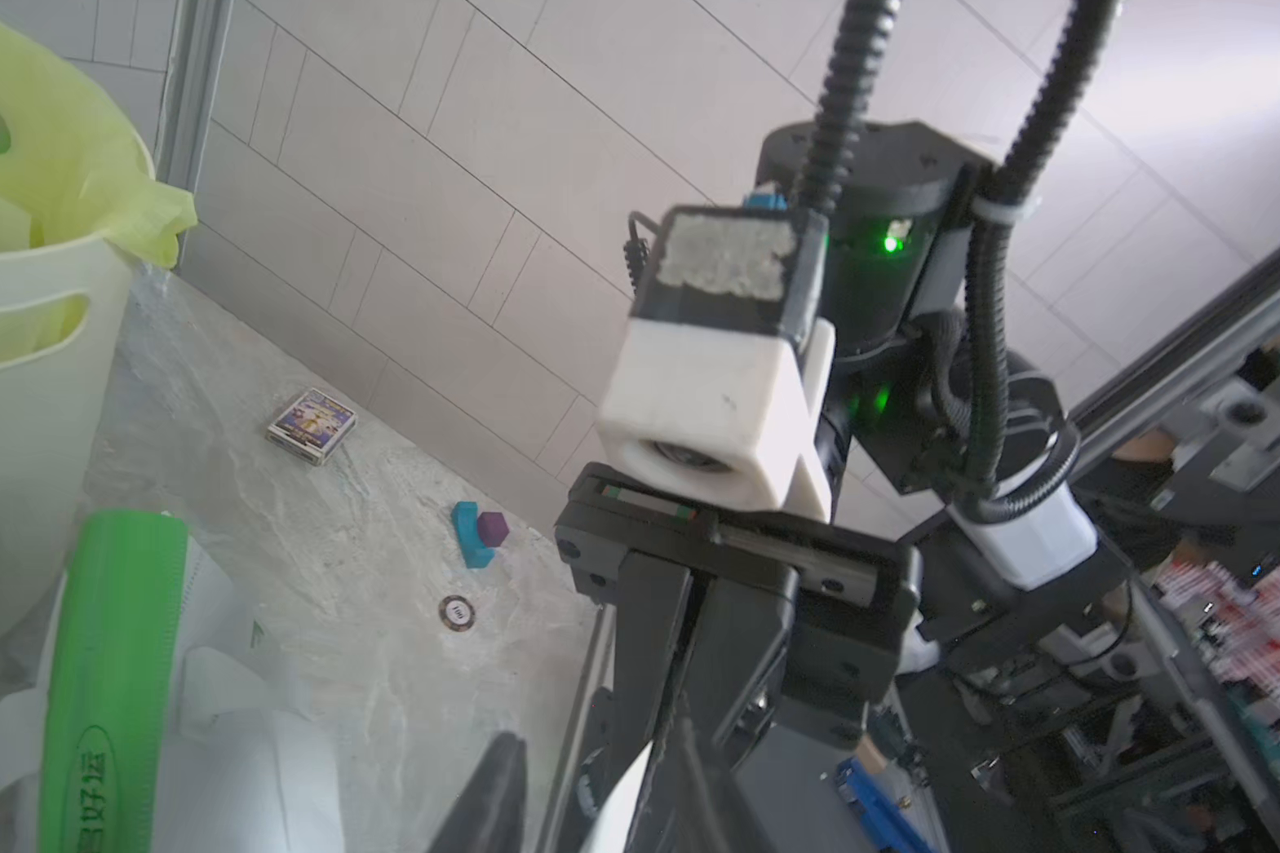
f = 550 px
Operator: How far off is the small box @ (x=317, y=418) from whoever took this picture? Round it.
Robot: about 0.63m
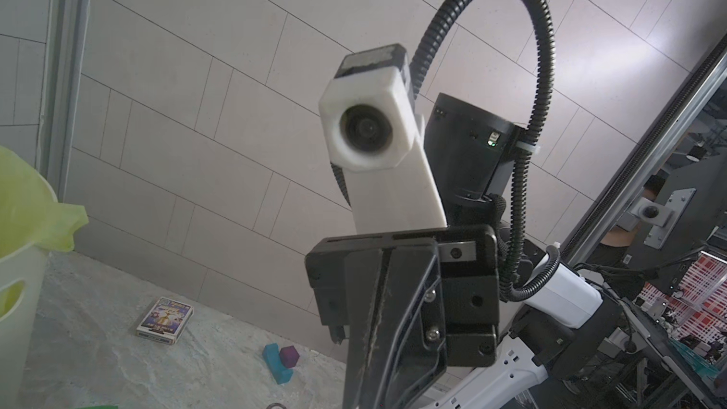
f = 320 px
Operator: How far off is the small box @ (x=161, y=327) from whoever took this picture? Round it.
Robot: about 0.56m
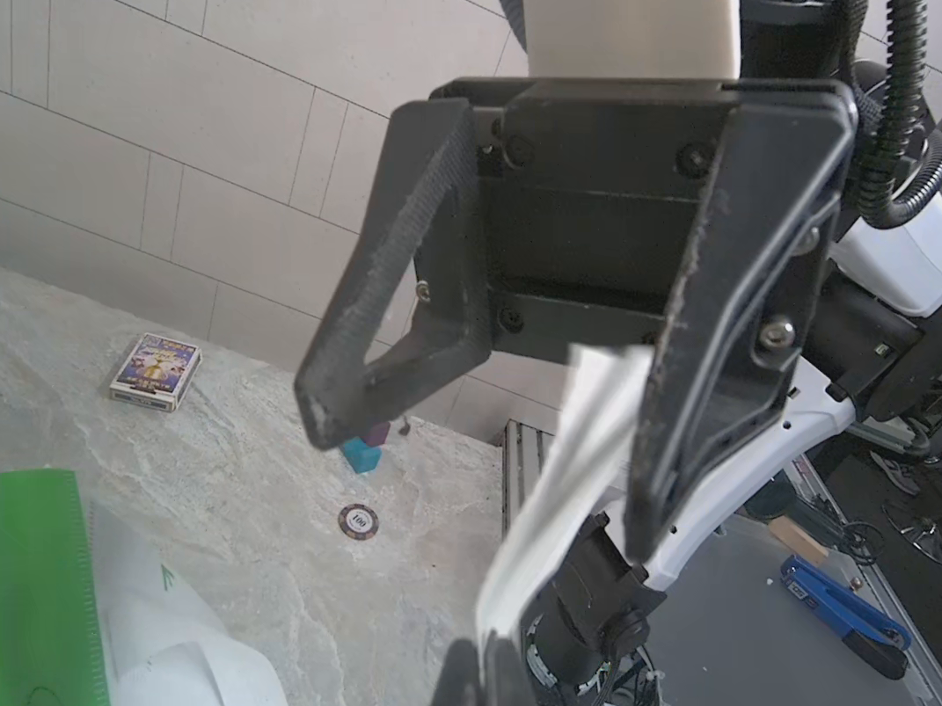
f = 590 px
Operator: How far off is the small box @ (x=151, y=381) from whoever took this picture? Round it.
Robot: about 0.60m
